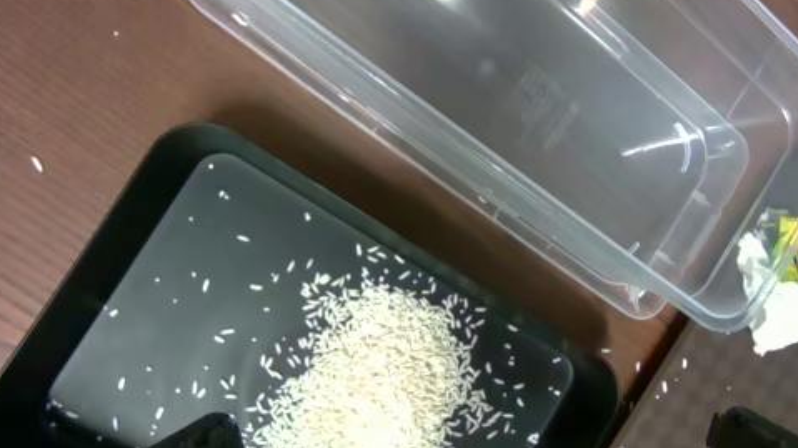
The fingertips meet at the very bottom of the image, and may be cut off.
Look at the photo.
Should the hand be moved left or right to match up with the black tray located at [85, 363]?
Left.
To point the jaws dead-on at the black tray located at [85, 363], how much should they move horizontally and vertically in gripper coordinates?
195 mm left, 99 mm down.
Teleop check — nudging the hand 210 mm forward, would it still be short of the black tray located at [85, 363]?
No.
